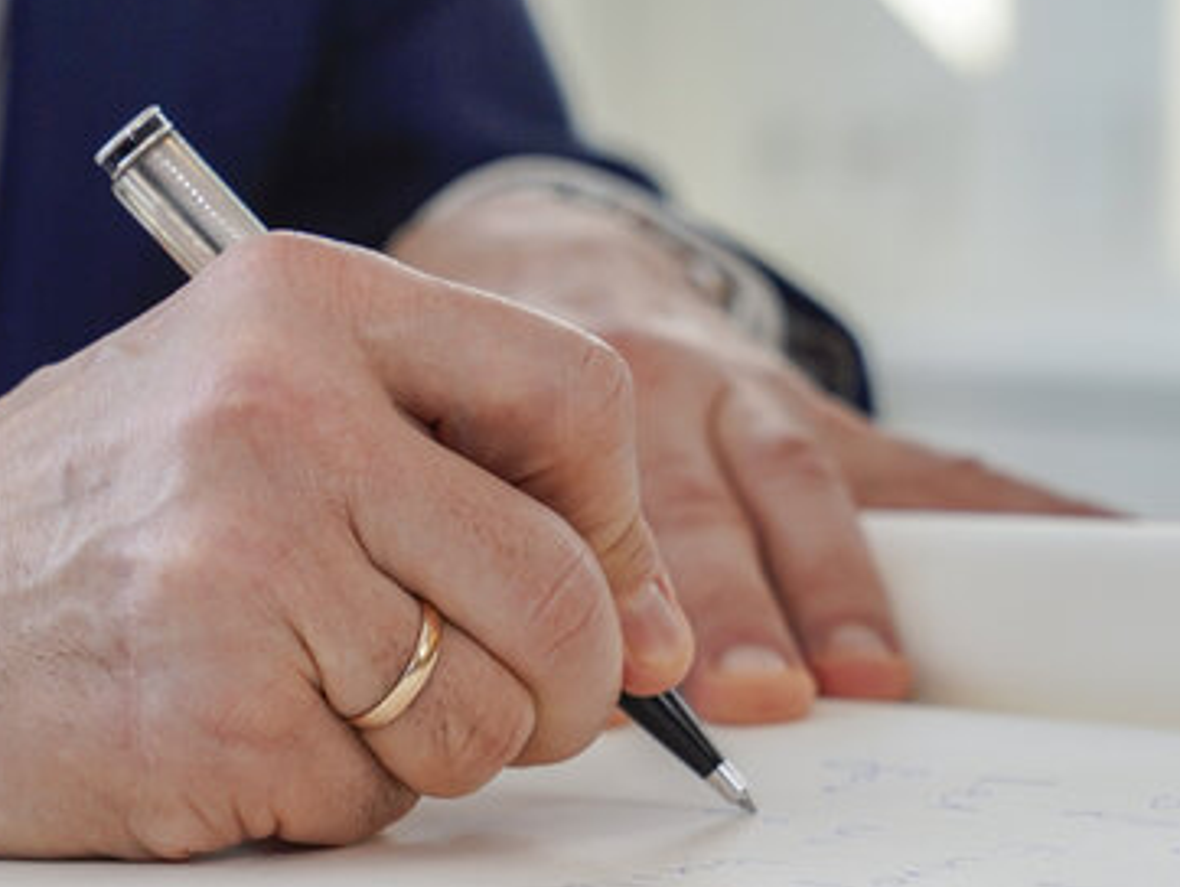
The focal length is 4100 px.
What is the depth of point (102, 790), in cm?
51.4
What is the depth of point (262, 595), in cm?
51.4
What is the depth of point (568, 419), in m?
0.525
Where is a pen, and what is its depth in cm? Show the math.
Position in the image: (206, 233)
Edges: (122, 128), (754, 807)
Apparent span = sqrt((754 - 122)**2 + (807 - 128)**2) = 928 px
True span ~ 12.8 cm
Distance from the camera = focal length * true span / apparent span = 4100 * 12.8 / 928 = 56.6 cm
